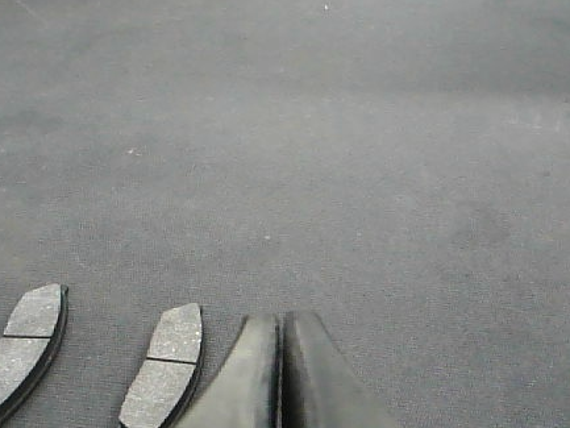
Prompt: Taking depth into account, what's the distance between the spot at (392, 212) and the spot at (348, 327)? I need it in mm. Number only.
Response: 132

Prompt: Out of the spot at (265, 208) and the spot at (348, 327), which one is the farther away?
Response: spot at (265, 208)

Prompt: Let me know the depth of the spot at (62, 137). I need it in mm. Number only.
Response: 629

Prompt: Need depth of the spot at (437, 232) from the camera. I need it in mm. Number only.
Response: 513

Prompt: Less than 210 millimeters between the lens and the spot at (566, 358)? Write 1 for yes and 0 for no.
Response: 0

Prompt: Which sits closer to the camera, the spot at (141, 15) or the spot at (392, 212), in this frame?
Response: spot at (392, 212)

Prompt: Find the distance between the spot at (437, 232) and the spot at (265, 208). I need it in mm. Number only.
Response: 140

